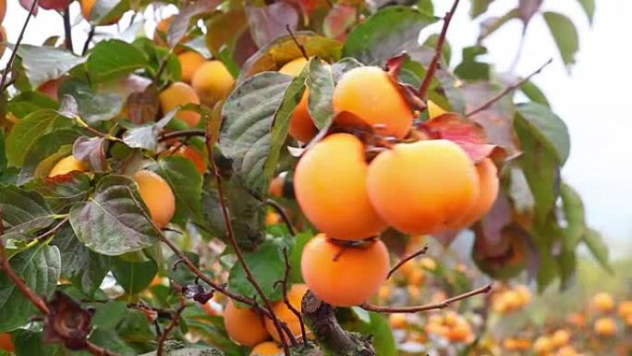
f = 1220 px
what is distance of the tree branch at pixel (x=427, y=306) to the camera Its depth is about 89.1 cm.
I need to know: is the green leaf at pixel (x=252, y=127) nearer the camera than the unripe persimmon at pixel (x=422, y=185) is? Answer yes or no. no
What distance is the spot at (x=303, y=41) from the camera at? Around 96.1 cm.
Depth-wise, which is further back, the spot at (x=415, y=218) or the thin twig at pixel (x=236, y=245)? The thin twig at pixel (x=236, y=245) is further.
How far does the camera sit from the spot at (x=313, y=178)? Around 73.2 cm.
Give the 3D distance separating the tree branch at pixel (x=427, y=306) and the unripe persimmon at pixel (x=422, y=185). Close to 19.5 cm.
